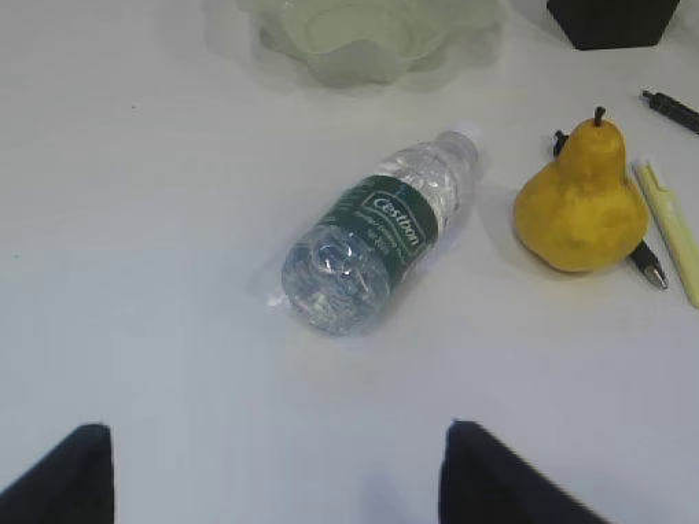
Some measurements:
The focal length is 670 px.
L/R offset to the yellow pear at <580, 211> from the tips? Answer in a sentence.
Measured left/right from the fingertips, the yellow pear at <580, 211> sits 17.6 cm to the right.
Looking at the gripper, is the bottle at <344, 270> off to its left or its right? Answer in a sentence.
To reach the bottle at <344, 270>, the hand has to go right.
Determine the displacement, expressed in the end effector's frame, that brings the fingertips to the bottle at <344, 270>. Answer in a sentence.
The TCP reaches the bottle at <344, 270> after a tool-frame translation of 3.9 cm to the right, 4.6 cm down and 24.2 cm forward.
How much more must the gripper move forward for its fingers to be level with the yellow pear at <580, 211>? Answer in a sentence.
Along where the gripper points, the separation between its tips and the yellow pear at <580, 211> is 27.9 cm.
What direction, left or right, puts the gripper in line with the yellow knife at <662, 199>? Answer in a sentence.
The yellow knife at <662, 199> lies to the gripper's right.
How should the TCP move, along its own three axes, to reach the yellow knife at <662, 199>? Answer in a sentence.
Measured from the fingertips in the tool frame, the yellow knife at <662, 199> lies 26.1 cm to the right, 3.2 cm down and 34.7 cm forward.
